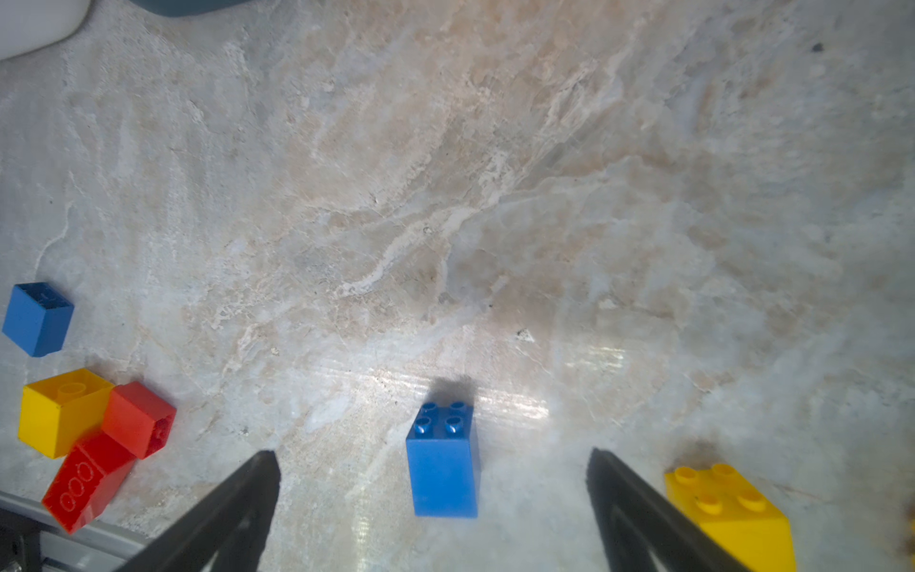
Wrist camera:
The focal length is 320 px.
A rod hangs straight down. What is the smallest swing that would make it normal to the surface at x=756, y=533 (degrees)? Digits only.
3

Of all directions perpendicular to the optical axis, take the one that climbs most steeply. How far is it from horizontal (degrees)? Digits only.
10

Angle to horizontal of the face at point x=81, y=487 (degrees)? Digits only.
3

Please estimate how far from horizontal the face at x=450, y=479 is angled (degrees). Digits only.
2

